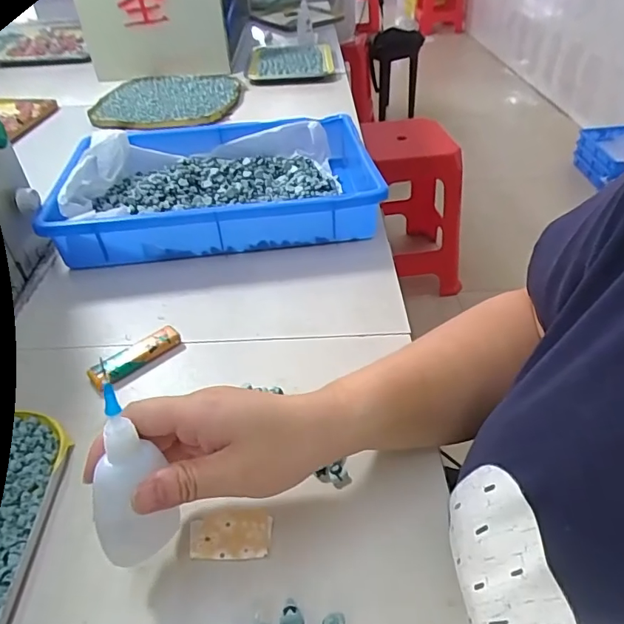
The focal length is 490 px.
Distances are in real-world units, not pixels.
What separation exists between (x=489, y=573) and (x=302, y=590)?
0.378 feet

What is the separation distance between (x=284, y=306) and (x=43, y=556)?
0.27 metres

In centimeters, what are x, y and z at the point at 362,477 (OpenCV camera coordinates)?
(3.4, 11.1, 32.7)

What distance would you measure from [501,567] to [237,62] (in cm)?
230.7

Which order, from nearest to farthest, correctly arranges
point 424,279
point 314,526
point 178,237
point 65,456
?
point 314,526, point 65,456, point 178,237, point 424,279

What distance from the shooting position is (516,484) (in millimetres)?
212

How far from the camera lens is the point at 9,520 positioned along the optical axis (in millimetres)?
307

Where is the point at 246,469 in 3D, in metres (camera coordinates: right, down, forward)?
(-0.034, 0.081, 0.252)

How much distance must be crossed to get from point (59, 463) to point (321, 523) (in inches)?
7.38

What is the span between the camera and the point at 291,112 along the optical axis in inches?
41.42

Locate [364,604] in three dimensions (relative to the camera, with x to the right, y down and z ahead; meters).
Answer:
(0.029, 0.164, 0.273)

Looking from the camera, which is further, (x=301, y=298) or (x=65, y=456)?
(x=301, y=298)

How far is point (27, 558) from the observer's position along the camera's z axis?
0.29m

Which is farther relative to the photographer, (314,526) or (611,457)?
(314,526)

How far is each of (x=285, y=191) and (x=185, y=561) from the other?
0.42 metres

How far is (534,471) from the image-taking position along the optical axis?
20.8cm

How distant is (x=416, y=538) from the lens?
0.972 feet

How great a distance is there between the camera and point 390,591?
27.8 centimetres

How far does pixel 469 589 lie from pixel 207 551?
6.06 inches

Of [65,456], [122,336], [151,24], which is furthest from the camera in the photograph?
[151,24]

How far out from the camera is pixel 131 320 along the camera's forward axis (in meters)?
0.47

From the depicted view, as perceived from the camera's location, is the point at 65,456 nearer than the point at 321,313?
Yes

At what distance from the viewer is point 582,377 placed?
20.9 cm
